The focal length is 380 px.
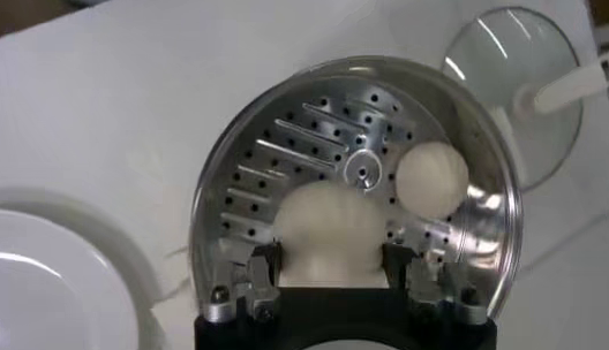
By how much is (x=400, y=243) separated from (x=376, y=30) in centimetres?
30.3

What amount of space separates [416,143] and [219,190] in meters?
0.206

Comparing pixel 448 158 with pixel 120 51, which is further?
pixel 120 51

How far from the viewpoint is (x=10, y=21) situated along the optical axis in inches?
39.93

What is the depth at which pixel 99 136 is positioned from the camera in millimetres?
449

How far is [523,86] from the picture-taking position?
563 mm

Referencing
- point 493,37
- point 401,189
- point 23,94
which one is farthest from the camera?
point 493,37

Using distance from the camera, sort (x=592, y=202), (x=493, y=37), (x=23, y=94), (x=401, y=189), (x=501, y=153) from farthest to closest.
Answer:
(x=592, y=202) > (x=493, y=37) > (x=23, y=94) > (x=401, y=189) > (x=501, y=153)

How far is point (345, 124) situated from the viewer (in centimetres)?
37.1

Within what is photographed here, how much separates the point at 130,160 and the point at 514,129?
57.1 centimetres

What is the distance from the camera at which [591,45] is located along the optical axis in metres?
0.627

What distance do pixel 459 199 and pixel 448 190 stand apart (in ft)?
0.069

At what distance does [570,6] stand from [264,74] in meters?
0.534

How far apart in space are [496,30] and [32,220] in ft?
2.223

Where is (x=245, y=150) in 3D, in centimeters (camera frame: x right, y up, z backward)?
(-5.4, 2.3, -34.7)

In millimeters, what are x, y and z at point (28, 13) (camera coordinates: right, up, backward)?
(-749, 439, -1022)

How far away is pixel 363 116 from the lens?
375 millimetres

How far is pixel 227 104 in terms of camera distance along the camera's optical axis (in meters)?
0.484

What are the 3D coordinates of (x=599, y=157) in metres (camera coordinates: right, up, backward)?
(0.525, 0.032, -0.652)

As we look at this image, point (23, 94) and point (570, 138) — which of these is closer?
point (23, 94)

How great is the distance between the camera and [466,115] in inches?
13.52

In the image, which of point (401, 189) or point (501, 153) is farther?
point (401, 189)

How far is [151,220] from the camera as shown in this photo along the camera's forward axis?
18.68 inches
